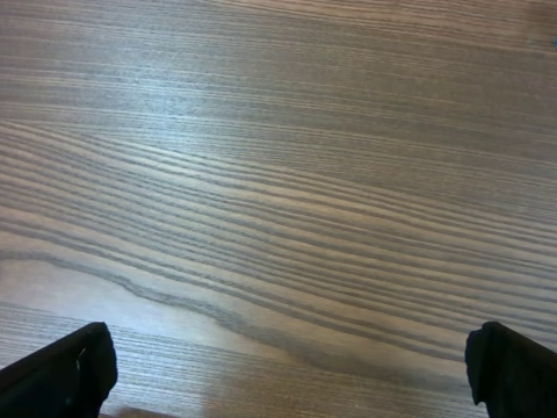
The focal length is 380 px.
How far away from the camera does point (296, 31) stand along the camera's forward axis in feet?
0.964

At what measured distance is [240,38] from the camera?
299mm

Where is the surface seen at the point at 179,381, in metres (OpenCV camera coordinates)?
(-0.081, 0.141, 0.310)

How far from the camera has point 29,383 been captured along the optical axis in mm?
70

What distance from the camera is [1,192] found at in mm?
326

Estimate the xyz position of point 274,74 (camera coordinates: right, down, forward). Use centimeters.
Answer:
(-0.3, -10.5, 29.6)

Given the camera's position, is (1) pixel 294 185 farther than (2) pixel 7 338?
No

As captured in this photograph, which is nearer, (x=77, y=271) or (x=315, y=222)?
(x=315, y=222)

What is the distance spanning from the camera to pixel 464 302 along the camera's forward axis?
0.281 metres

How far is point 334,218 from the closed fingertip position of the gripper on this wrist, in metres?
0.203

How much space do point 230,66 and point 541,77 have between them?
23.8 cm

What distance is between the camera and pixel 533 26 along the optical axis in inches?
10.70

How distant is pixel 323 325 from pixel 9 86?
1.068 feet

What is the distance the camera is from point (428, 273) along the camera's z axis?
0.931 feet

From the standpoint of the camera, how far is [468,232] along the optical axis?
280 millimetres

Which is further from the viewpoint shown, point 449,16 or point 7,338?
point 7,338

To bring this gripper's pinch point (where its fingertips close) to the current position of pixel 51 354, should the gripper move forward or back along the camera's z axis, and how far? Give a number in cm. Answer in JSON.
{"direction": "back", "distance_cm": 1.8}

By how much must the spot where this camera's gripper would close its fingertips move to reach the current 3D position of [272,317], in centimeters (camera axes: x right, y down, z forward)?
(-0.8, 5.2, 20.4)

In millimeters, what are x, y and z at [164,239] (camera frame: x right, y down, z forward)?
(-92, 25, 309)

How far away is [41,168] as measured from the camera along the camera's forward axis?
0.321 metres

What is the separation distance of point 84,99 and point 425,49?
0.276m

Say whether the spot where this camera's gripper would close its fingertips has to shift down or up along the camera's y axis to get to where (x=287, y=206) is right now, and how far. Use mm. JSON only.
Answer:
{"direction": "up", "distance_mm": 36}

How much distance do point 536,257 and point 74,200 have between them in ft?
1.209

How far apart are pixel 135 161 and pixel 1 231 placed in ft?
0.431

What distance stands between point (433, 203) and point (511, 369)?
0.714 ft
